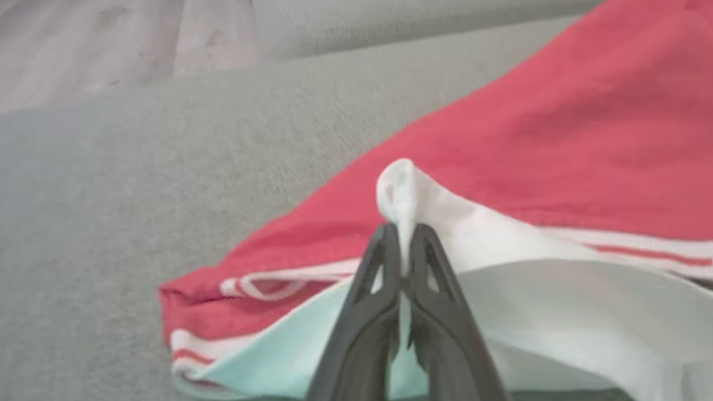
Find the distance between pixel x=278, y=146 and the camera. Give it in metres. Roughly is fine. 0.23 m
i need the depth for pixel x=190, y=153
Give it in metres. Roughly is fine. 0.23 m
How far off is pixel x=303, y=189 from whoever took this picture in metres? Roughly is fine. 0.20 m
How much is the distance from pixel x=217, y=162 to pixel x=257, y=85 in metres? Roughly is fine. 0.09 m
Give an estimate of the distance between pixel x=190, y=153 and pixel x=303, y=189. Give it in metres. Roughly is fine. 0.07 m
Measure the straight-line distance from pixel x=242, y=294 to pixel x=278, y=146. Give it in metres. Roughly is fine. 0.11 m
